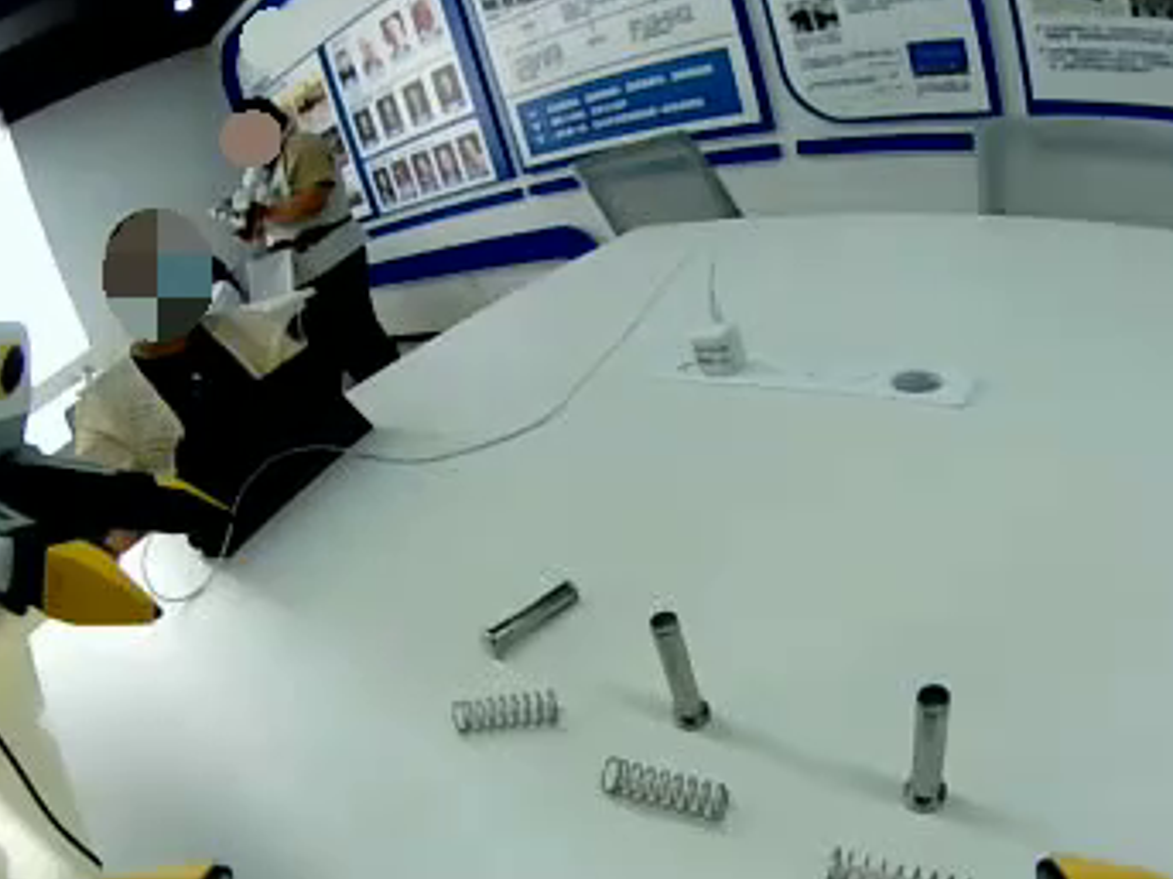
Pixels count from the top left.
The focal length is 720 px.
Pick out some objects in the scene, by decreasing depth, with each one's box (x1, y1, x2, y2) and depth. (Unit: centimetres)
information poster: [263, 51, 369, 215]; 311.4 cm
gray chair: [575, 133, 739, 236]; 165.4 cm
white power adapter: [691, 260, 746, 376]; 57.7 cm
white power strip: [663, 359, 978, 407]; 51.7 cm
metal spring: [451, 687, 561, 735]; 33.5 cm
metal pin: [650, 612, 711, 732]; 29.9 cm
metal spring: [602, 756, 728, 824]; 27.6 cm
metal pin: [903, 684, 951, 814]; 23.6 cm

